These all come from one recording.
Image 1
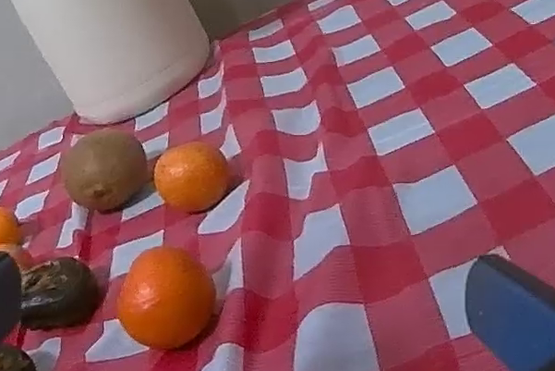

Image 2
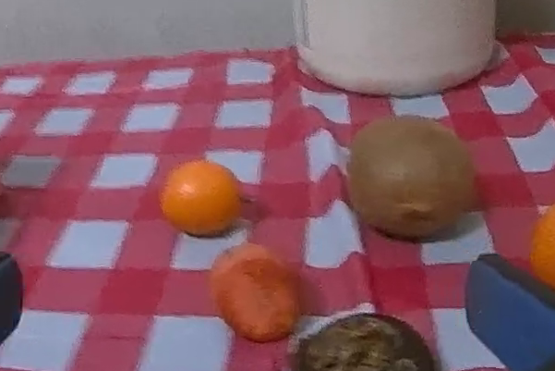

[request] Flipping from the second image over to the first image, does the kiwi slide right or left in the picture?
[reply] Left
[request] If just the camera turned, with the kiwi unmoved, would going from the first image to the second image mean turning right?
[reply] No
